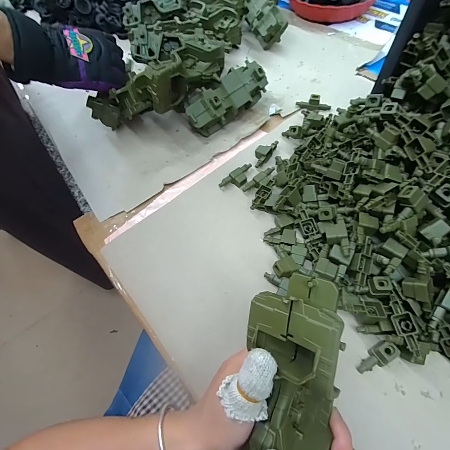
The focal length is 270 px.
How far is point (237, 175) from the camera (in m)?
0.45
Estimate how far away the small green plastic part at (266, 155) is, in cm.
48.3
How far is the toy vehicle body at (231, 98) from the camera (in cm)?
53.5
